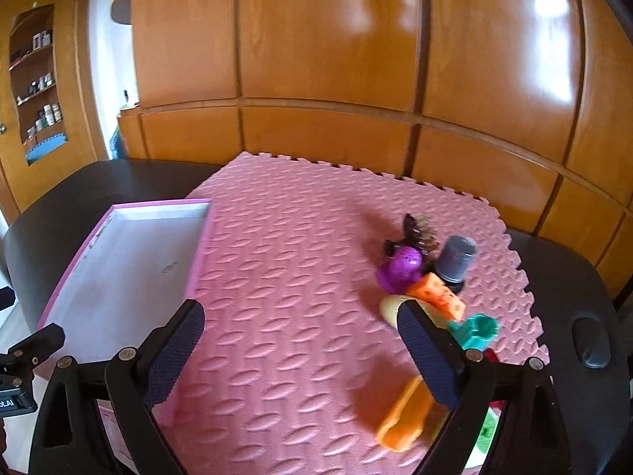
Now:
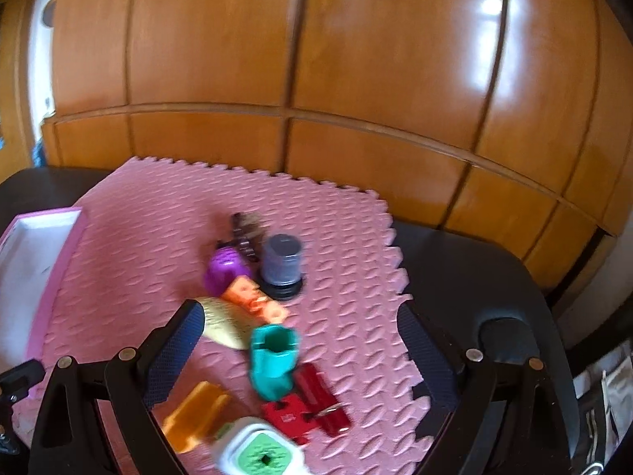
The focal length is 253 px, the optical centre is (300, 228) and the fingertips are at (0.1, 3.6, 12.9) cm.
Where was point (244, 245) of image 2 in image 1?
[421, 245]
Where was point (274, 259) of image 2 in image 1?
[457, 257]
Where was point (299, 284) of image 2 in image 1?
[462, 282]
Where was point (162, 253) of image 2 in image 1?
[324, 251]
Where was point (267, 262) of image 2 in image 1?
[449, 260]
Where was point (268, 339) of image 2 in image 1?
[479, 326]
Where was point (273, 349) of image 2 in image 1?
[482, 335]
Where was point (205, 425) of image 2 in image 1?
[421, 420]
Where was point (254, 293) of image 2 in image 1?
[443, 289]
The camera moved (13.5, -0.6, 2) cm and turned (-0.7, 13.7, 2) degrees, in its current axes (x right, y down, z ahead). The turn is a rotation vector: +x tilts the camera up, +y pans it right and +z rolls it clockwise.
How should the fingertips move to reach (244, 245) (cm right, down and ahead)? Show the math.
Match in image 1: (421, 245)
Lens distortion: too large to triangulate
Estimated depth ≈ 27.3 cm
Right of the camera ≈ -6.2 cm
Down from the camera ≈ 1.9 cm
Offset = (right, down, depth) - fingertips = (-6.2, 1.9, 27.3) - (0.1, 3.6, 12.9) = (-6.3, -1.7, 14.4) cm
Between the fingers? no
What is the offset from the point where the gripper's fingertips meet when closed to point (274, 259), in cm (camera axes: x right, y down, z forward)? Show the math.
Match in image 1: (457, 257)
Lens distortion: too large to triangulate
Estimated depth ≈ 24.6 cm
Right of the camera = (x - centre x) × depth / focal length = (274 - 300) × 24.6 / 253 = -2.5 cm
Down from the camera = (y - centre y) × depth / focal length = (259 - 228) × 24.6 / 253 = 3.0 cm
Offset = (right, down, depth) - fingertips = (-2.5, 3.0, 24.6) - (0.1, 3.6, 12.9) = (-2.6, -0.6, 11.7) cm
Between the fingers? no
